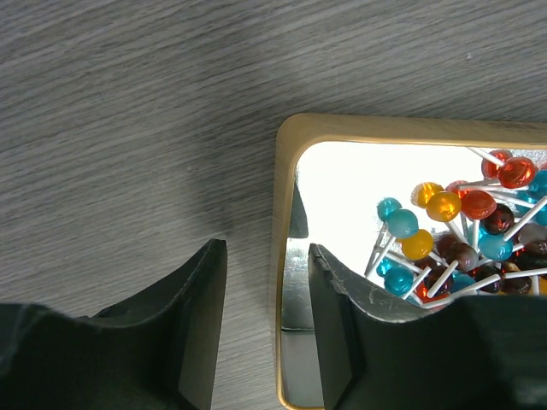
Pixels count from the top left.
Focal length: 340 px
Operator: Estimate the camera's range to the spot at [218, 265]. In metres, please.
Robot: Estimated at 0.123 metres.
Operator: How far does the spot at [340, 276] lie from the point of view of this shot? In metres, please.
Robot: It's roughly 0.100 metres from the lens.
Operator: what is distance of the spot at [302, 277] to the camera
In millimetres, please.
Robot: About 173 millimetres.
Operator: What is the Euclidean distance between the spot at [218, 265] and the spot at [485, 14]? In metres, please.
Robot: About 0.144 metres apart.
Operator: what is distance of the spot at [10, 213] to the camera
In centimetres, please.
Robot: The camera is 14.8 centimetres from the spot at [10, 213].
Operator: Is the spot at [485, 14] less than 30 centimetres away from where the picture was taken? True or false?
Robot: True
